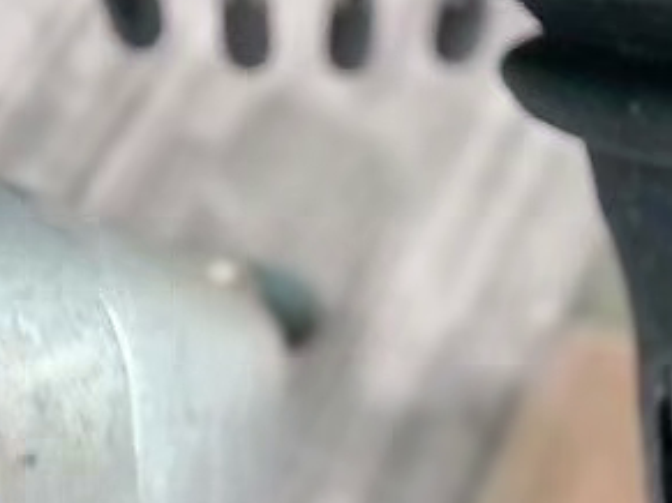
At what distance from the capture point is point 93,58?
479 millimetres

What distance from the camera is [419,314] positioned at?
551 mm

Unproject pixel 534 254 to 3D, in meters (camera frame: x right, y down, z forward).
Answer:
(0.158, 0.002, 0.581)

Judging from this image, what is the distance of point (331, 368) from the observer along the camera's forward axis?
20.85 inches

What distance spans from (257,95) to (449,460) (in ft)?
1.028

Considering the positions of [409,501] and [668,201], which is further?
[409,501]

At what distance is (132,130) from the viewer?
0.487m

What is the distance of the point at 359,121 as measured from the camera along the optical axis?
53.9 centimetres

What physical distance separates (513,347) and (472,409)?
0.059 metres

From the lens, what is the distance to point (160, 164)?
1.616 ft

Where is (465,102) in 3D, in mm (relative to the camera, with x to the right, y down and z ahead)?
(103, -120, 565)

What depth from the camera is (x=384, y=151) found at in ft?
1.788

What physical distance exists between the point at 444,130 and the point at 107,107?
262 mm

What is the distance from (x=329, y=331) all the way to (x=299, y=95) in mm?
179

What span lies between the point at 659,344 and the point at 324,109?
0.467 metres

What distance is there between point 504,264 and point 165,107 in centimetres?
29.3

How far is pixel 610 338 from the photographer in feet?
1.845

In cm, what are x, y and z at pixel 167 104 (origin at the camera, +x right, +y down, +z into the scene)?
(-12.3, -10.7, 49.4)

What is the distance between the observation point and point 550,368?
58.5 centimetres
